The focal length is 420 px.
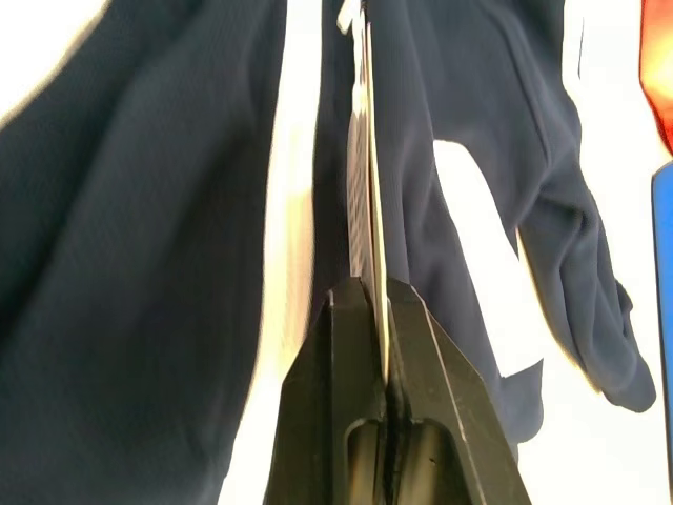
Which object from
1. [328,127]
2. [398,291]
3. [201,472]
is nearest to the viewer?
[398,291]

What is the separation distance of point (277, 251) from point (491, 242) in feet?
0.343

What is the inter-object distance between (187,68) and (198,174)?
0.087 feet

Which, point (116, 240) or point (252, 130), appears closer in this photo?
point (116, 240)

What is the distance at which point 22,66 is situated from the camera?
3.44 inches

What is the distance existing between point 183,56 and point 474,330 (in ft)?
0.428

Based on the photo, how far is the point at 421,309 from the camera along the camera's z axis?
0.240 feet

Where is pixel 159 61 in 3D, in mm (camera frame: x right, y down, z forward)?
(-43, -47, 101)

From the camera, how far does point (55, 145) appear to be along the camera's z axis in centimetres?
8.8

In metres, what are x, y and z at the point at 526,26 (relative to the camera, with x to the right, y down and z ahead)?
(0.105, -0.123, 0.223)

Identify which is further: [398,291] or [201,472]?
[201,472]

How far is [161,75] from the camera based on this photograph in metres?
0.101

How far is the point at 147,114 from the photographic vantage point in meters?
0.098

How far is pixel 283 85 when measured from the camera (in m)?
0.128

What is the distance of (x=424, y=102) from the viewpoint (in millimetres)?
150

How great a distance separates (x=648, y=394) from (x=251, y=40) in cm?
32.8

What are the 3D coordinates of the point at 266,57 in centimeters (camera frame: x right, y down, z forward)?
(-2.0, -5.8, 12.3)

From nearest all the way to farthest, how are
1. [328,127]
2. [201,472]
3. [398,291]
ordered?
[398,291] → [201,472] → [328,127]

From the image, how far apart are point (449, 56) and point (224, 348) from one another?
16.8 centimetres

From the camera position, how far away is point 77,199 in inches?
3.50

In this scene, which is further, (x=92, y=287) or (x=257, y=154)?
(x=257, y=154)

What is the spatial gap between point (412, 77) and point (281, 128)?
5.3 centimetres

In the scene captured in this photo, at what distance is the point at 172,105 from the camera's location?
0.329 feet
